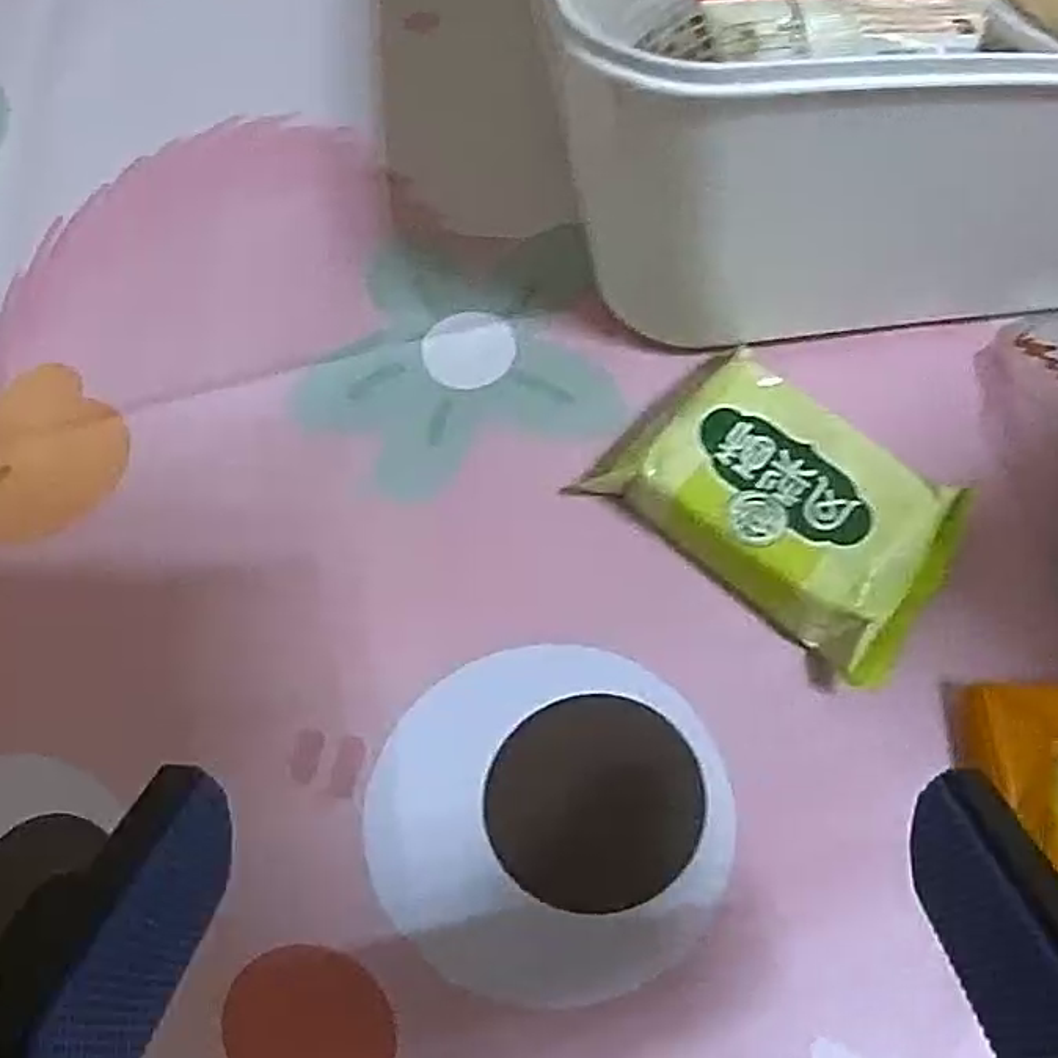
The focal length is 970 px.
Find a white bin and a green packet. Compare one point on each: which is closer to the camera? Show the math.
White bin: at (796, 198), depth ≈ 16.0 cm
Green packet: at (779, 496), depth ≈ 18.0 cm
Depths: 16.0 < 18.0
Closer to the camera: white bin
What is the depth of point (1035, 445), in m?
0.20
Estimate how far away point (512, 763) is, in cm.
17.7
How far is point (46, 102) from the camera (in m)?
0.27
